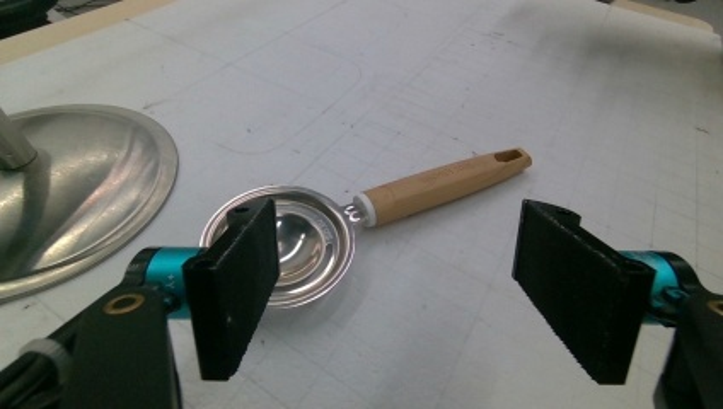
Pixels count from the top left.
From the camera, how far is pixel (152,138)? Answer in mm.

237 millimeters

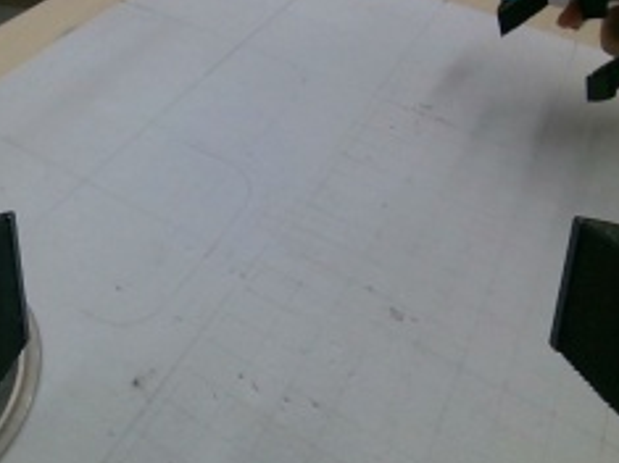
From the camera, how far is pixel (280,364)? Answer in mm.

299 millimeters

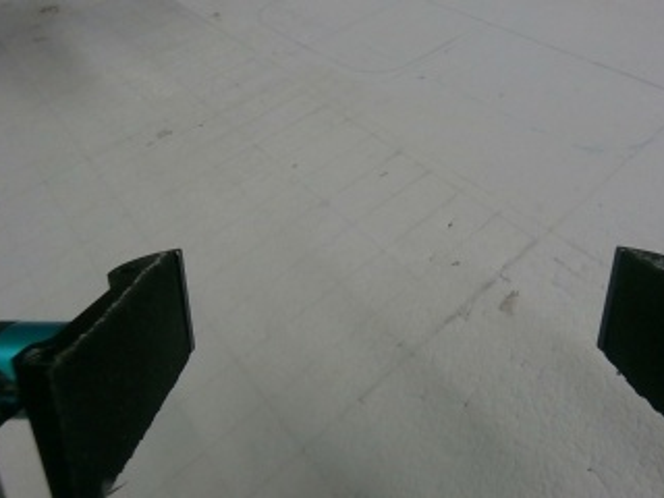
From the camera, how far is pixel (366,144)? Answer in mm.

228 millimeters

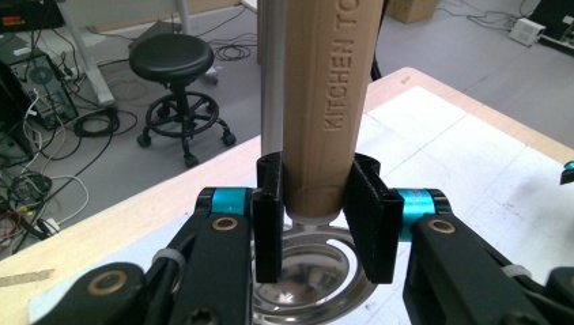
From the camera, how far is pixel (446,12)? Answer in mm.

2845 millimeters

